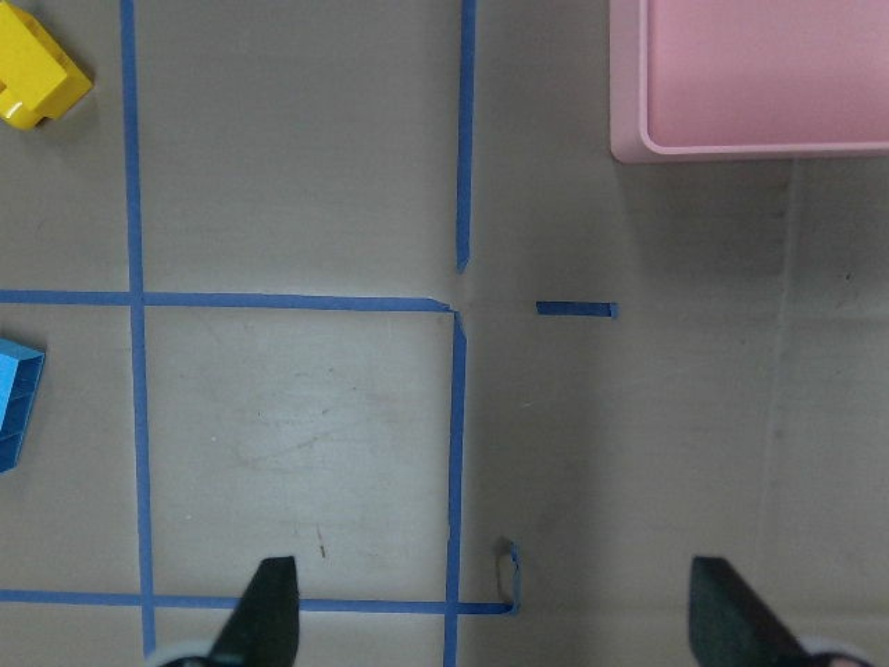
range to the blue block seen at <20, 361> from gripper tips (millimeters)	432
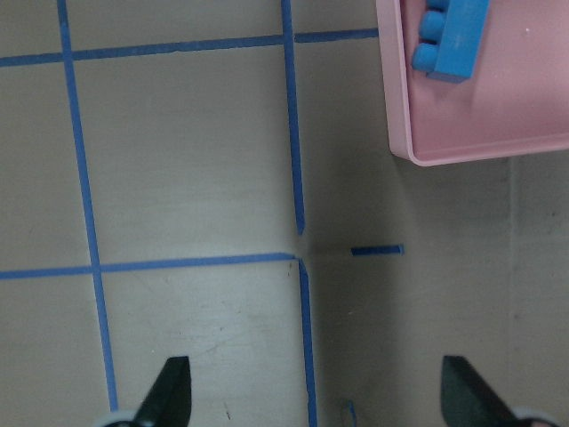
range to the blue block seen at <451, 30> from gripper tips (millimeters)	372
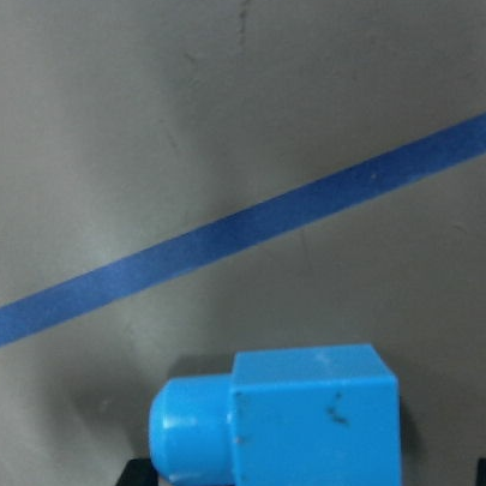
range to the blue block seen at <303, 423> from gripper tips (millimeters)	44
